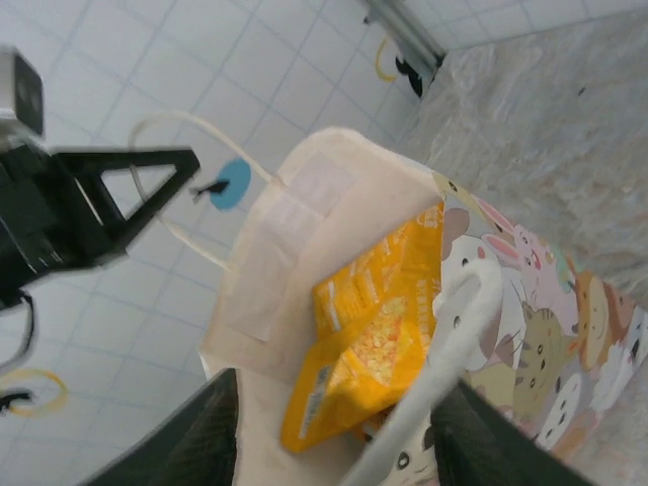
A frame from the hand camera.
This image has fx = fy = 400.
farther one between the spot at pixel (387, 457) and the spot at pixel (578, 456) ... The spot at pixel (578, 456).
farther one between the spot at pixel (170, 108) and the spot at pixel (333, 125) ... The spot at pixel (333, 125).
the spot at pixel (172, 389) depth value ... 63.1 cm.
the spot at pixel (523, 32) depth from viewpoint ... 56.0 cm.
distance from camera to the spot at pixel (163, 380) ... 62.1 cm.
the spot at pixel (163, 380) to the spot at pixel (387, 457) straight line ... 58.9 cm.
